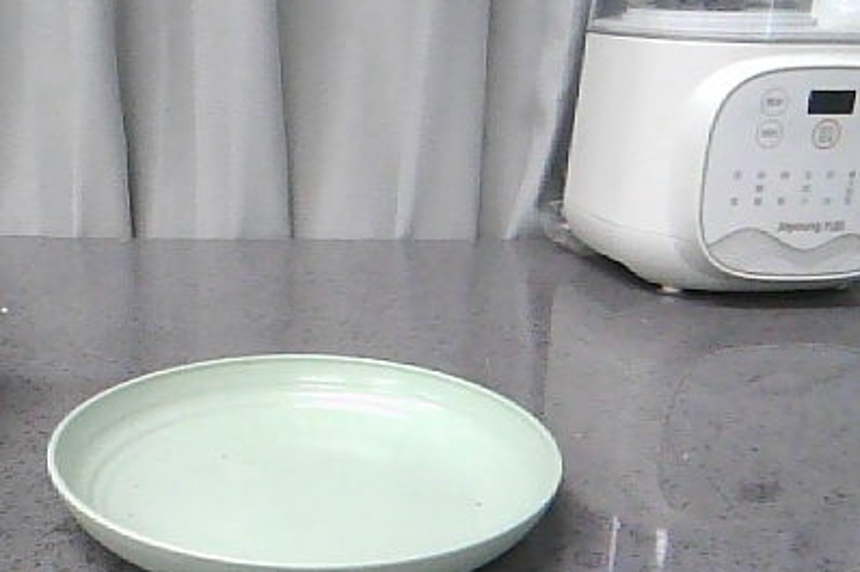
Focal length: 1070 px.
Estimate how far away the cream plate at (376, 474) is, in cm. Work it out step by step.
True span ≈ 19.0 cm
Edge pixels: (50, 474), (560, 474)
Apparent span = 560 − 50 = 510 px
Depth = focal length × true span / apparent span = 1070 × 19.0 / 510 = 39.9 cm
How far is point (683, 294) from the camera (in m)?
0.736
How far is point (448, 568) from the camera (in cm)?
35.0
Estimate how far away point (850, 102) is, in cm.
66.3
